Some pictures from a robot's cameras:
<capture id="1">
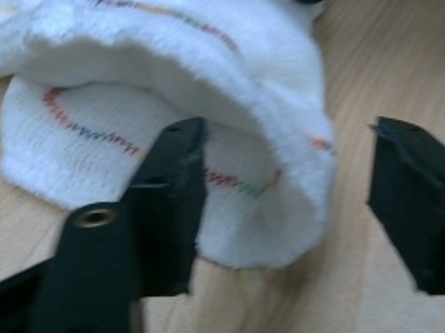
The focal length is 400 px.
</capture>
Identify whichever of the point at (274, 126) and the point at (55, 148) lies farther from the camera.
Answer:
For the point at (274, 126) versus the point at (55, 148), the deeper object is the point at (55, 148).
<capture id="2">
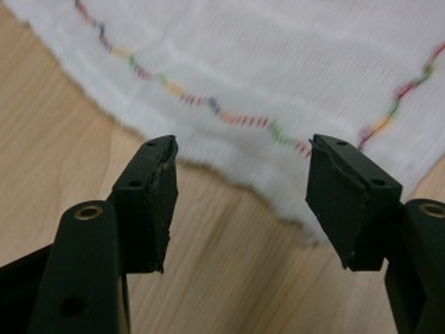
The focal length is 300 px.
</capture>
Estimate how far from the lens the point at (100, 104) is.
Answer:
The point at (100, 104) appears at a camera distance of 158 mm.
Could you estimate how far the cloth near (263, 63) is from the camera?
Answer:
The distance between the lens and the cloth near (263, 63) is 158 mm.
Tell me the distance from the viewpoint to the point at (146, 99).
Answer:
From the viewpoint of this photo, the point at (146, 99) is 157 mm away.
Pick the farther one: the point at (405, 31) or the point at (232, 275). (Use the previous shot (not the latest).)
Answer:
Of the two, the point at (405, 31) and the point at (232, 275), the farther is the point at (405, 31).
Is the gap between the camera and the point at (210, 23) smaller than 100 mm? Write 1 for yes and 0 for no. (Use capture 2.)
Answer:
0
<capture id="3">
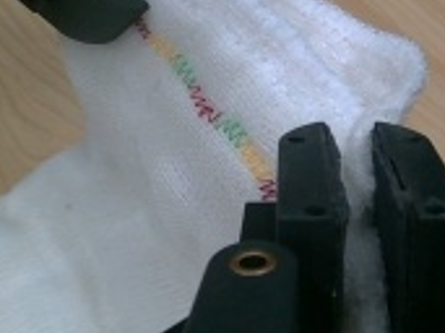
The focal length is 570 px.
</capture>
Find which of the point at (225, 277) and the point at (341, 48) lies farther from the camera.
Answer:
For the point at (225, 277) versus the point at (341, 48), the deeper object is the point at (341, 48).
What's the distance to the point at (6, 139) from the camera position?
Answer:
The estimated depth of the point at (6, 139) from the camera is 241 mm.
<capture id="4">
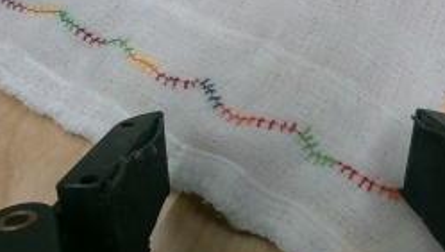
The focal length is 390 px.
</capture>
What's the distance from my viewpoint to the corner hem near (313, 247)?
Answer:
The estimated depth of the corner hem near (313, 247) from the camera is 98 mm.
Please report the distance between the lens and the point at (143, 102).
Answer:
In this image, the depth of the point at (143, 102) is roughly 123 mm.
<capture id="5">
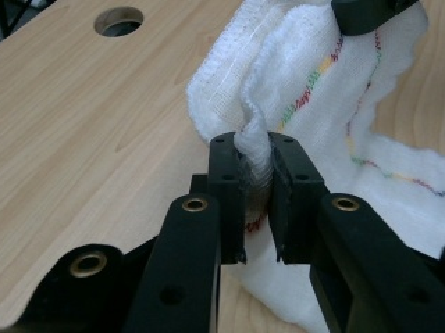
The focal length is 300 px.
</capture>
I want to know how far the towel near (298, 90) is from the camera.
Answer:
The estimated depth of the towel near (298, 90) from the camera is 117 mm.
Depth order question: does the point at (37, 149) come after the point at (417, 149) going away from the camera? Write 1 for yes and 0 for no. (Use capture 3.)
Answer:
1
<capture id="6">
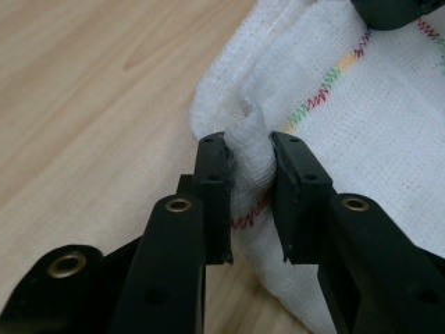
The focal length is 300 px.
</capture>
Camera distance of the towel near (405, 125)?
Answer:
By my estimate, the towel near (405, 125) is 117 mm from the camera.
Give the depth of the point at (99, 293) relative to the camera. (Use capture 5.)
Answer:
The camera is separated from the point at (99, 293) by 54 mm.
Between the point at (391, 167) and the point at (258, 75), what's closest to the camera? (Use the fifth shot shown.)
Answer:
Comparing the point at (391, 167) and the point at (258, 75), the smaller distance from the camera belongs to the point at (258, 75).
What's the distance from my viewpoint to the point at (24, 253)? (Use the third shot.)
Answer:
Measured from the camera, the point at (24, 253) is 212 mm away.
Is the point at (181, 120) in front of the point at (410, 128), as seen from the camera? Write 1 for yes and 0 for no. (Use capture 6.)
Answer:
0
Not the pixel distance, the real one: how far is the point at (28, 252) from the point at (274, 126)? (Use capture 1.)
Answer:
Going straight from the point at (28, 252) to the point at (274, 126) covers 89 mm.
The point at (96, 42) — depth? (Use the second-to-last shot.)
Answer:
From where the picture was taken, the point at (96, 42) is about 287 mm away.
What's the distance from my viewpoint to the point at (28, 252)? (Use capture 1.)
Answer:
The camera is separated from the point at (28, 252) by 132 mm.
